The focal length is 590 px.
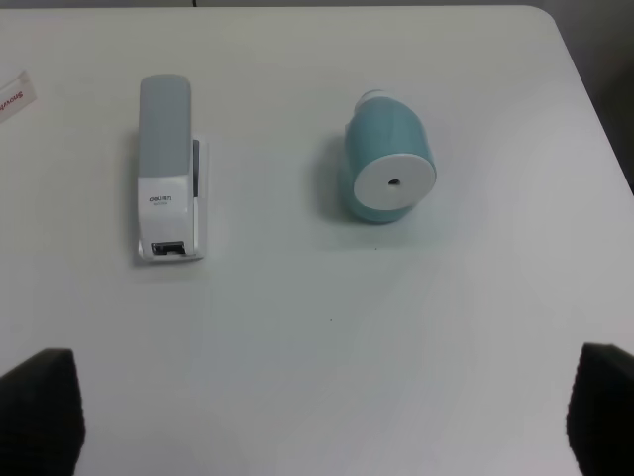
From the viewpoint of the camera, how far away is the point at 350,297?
436 mm

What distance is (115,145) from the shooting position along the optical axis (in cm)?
52.5

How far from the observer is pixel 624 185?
501mm

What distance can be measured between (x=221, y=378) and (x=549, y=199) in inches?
11.75

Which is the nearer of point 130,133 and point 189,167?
point 189,167

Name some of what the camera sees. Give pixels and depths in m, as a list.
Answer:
- sharpener (386, 169): 0.410 m
- stapler (169, 169): 0.426 m

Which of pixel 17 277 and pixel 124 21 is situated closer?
pixel 17 277

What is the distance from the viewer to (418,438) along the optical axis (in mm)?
375

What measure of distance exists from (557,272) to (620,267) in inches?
1.90

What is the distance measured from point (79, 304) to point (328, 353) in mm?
181

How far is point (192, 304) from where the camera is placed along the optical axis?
0.432m

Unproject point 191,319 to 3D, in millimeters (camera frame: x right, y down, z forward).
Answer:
(-87, 55, 424)

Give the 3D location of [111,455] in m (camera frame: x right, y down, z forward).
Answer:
(-0.124, 0.130, 0.367)

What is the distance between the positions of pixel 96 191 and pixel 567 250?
377 mm

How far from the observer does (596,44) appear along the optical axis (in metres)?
0.841

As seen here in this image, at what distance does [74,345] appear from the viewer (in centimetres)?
41.1

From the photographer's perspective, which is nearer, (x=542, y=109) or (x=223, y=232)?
(x=223, y=232)

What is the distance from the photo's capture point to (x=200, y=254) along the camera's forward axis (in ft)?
1.455
